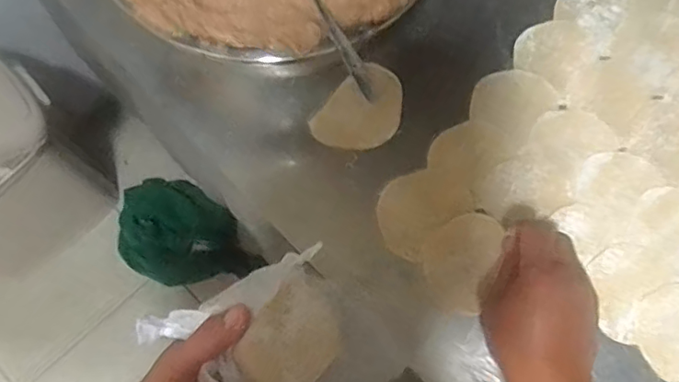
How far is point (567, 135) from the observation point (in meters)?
0.531

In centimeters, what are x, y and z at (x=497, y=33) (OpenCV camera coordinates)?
(15.3, -15.2, 55.6)

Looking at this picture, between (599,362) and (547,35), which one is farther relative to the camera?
(547,35)

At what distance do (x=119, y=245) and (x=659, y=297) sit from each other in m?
1.143

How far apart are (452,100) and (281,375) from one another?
11.43 inches

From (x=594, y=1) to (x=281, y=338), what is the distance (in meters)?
0.439

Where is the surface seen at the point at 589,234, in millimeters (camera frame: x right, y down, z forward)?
(222, 38, 506)

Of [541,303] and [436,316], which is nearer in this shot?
[541,303]

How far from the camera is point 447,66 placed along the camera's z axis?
55.1cm

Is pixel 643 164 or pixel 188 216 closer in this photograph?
pixel 643 164

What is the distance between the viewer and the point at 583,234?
0.506 metres

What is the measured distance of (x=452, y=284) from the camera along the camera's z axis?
0.496 m

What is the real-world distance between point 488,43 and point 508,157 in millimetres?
115

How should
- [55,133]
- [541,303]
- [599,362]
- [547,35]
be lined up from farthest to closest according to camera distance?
[55,133], [547,35], [599,362], [541,303]

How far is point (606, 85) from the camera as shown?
0.544 metres

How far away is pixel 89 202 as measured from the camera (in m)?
1.323

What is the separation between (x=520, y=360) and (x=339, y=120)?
0.256 meters

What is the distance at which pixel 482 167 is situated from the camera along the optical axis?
1.714ft

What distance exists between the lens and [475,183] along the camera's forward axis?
0.518m

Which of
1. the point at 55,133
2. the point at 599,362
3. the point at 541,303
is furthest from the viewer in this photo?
the point at 55,133

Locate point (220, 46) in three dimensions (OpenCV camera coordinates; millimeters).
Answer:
(-87, -105, 429)

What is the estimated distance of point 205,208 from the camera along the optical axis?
1.276 metres

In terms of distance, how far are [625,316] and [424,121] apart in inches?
9.63
